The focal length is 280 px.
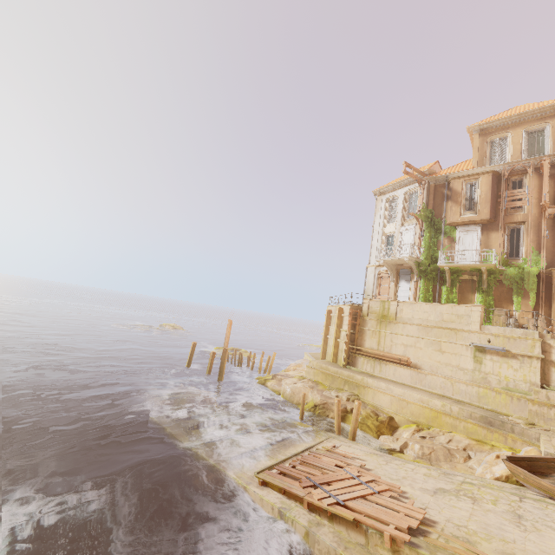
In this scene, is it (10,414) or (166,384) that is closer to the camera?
(10,414)

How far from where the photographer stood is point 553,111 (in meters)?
20.3

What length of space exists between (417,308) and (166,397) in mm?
18364

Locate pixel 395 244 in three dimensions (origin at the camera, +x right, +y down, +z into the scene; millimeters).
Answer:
(11473, -3260, 27094)

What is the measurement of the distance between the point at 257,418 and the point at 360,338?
10.3 metres

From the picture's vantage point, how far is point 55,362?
81.6 ft

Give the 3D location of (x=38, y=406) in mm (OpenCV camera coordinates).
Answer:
(-13647, 7356, 15852)

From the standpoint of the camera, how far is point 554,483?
9.52m

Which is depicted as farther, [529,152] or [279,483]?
[529,152]

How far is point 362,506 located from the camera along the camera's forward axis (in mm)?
8289

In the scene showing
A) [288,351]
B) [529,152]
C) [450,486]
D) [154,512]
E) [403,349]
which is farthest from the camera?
[288,351]

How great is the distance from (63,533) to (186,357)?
92.3ft

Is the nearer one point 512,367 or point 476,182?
point 512,367

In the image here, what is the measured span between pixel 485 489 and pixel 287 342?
222ft

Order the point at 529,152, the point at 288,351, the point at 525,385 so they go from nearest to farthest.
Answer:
1. the point at 525,385
2. the point at 529,152
3. the point at 288,351

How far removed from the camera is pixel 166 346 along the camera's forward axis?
4128 centimetres

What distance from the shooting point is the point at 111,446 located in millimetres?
12961

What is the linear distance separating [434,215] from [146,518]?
27316 mm

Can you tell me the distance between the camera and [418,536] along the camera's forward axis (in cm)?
733

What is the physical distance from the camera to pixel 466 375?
639 inches

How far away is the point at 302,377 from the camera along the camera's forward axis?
76.0ft

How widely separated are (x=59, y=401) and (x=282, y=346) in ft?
164

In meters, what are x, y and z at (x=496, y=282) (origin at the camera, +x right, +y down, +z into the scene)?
(16.16, 0.35, 20.48)
